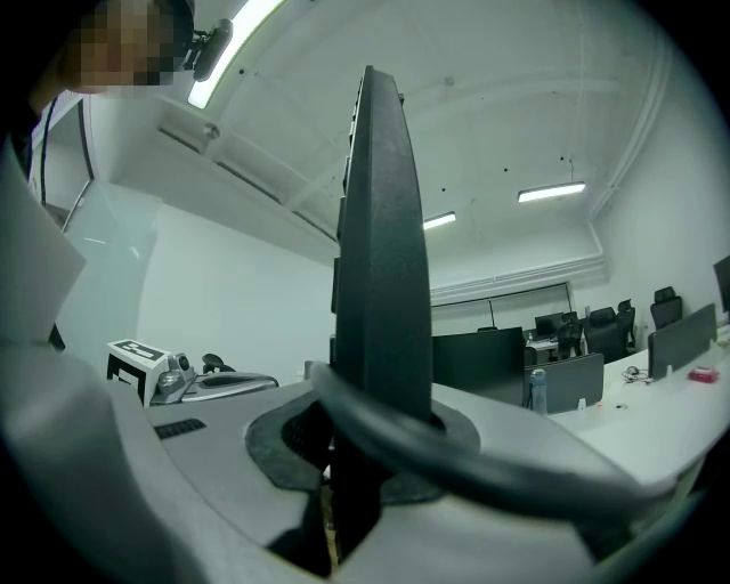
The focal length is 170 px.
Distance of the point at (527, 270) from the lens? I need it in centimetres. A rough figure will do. Approximately 255 centimetres.
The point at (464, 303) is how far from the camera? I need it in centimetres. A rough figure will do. Its depth is about 371 centimetres.
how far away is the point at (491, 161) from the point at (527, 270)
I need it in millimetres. That's roughly 2055 millimetres.
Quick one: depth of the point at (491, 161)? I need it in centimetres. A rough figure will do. Roughly 190 centimetres from the viewpoint.
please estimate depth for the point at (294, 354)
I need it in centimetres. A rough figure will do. Looks like 223 centimetres.
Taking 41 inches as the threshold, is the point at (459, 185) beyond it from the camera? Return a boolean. True
